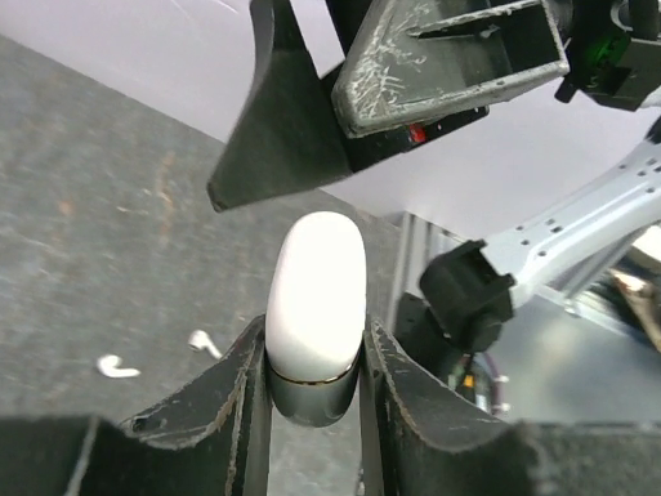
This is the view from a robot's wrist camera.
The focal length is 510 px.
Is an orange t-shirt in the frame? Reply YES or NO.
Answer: NO
Locate the case and estimate the distance from the camera (cm).
Answer: (x=317, y=277), 11.4 cm
